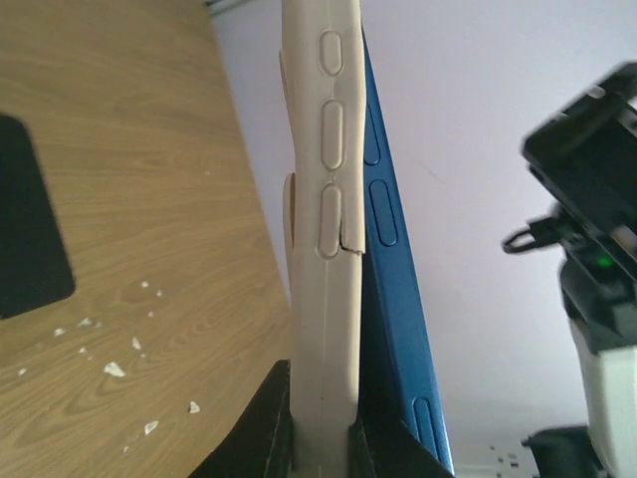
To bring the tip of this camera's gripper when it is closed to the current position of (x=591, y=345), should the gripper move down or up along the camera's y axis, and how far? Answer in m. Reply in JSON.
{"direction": "down", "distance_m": 0.049}

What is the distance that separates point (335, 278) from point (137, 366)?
1.221 feet

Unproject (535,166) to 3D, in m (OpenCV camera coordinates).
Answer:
(0.128, -0.045, 0.226)

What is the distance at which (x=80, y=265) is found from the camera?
0.336 metres

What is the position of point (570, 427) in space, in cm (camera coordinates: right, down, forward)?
(30.0, 21.8, 45.6)

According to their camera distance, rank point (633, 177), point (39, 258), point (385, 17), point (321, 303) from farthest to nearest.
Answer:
point (385, 17) > point (39, 258) > point (633, 177) > point (321, 303)

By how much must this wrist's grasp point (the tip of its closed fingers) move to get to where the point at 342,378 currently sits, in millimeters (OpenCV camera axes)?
(3, -12, -33)

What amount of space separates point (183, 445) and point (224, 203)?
1.098ft

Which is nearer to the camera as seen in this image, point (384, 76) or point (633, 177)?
point (633, 177)

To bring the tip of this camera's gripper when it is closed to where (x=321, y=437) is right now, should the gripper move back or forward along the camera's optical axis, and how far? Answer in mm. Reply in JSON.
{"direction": "back", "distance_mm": 31}

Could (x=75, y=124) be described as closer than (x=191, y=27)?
Yes

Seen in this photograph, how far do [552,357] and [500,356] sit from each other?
89mm

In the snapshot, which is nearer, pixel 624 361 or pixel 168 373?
pixel 624 361

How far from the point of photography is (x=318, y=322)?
63 millimetres

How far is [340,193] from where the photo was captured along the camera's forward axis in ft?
0.208

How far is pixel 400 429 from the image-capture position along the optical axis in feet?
0.202

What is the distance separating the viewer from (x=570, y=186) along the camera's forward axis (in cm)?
22.0

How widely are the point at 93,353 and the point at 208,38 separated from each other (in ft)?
1.857

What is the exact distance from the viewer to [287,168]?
771mm

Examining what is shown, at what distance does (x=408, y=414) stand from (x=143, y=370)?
1.220ft

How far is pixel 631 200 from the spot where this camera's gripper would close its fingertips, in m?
0.217

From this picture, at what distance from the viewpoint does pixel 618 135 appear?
0.700 feet

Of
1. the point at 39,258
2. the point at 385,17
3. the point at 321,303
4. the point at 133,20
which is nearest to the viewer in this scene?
the point at 321,303

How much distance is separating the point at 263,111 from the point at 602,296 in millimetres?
644

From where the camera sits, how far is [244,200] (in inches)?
26.35

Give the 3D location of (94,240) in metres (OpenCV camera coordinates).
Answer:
(-0.205, -0.002, 0.356)

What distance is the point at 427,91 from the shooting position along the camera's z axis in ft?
2.252
